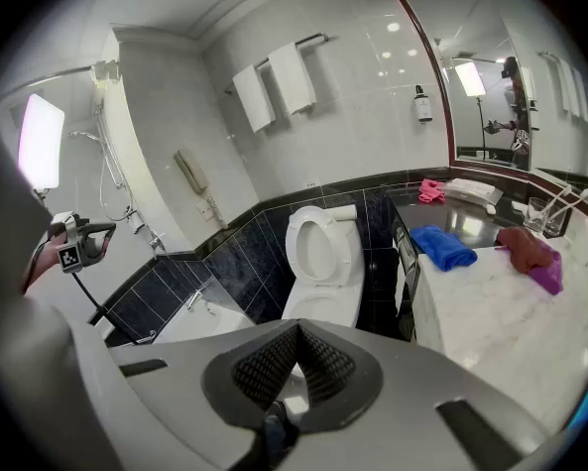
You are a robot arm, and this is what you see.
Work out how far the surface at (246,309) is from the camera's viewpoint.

roughly 82.7 cm

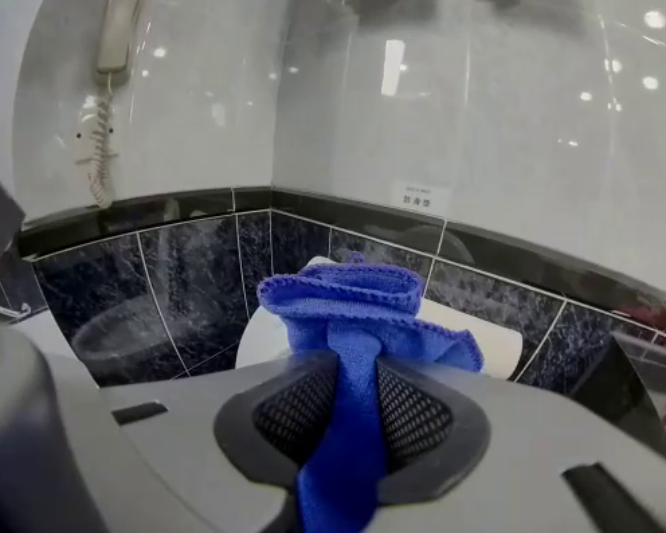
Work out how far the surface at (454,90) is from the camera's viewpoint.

roughly 20.6 cm

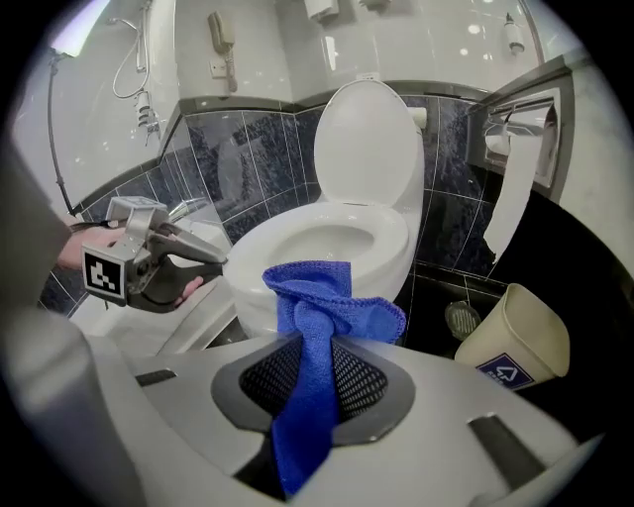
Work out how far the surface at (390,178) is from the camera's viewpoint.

roughly 40.4 cm

